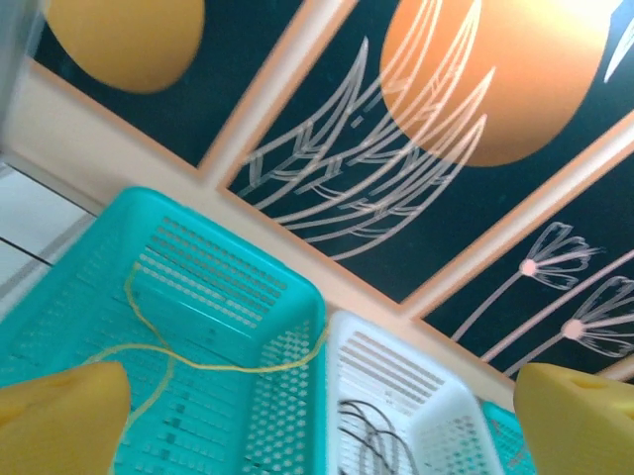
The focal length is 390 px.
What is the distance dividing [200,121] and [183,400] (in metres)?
0.31

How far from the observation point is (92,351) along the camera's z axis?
0.37 m

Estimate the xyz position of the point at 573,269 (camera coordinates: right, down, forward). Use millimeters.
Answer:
(358, 42, 539)

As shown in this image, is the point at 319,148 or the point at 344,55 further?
the point at 319,148

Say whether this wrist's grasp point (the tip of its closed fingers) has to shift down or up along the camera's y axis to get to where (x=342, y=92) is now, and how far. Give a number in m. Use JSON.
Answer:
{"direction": "up", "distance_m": 0.199}

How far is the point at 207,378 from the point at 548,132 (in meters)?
0.47

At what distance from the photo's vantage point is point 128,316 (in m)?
0.42

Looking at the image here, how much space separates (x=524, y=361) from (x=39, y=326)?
26.17 inches

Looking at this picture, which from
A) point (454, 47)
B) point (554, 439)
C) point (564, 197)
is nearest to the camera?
point (554, 439)

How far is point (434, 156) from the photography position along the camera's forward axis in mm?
470

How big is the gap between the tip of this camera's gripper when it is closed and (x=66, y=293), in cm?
29.4

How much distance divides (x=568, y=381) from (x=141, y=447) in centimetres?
36.4

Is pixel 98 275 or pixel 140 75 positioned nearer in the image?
pixel 98 275

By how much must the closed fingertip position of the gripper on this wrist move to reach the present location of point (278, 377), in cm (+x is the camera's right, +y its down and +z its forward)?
(-4.2, 11.9, 34.0)

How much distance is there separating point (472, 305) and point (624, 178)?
24.9 cm

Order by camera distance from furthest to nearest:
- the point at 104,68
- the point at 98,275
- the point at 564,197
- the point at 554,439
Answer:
the point at 564,197 > the point at 104,68 > the point at 98,275 > the point at 554,439

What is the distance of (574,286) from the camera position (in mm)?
553

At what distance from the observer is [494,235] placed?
1.702 feet

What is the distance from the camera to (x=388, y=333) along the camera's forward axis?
0.53 m

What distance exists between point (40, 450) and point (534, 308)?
0.64m

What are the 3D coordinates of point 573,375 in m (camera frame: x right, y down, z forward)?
(0.056, 0.029, 0.084)

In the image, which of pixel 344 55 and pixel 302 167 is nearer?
pixel 344 55

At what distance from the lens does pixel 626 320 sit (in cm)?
57.8

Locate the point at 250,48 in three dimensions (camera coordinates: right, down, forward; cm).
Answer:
(-7.0, -20.6, 42.1)

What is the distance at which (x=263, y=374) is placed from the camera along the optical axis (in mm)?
455

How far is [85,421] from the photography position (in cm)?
7.8

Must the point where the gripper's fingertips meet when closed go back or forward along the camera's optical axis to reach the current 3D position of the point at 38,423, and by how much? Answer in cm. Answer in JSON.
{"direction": "back", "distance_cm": 2.9}
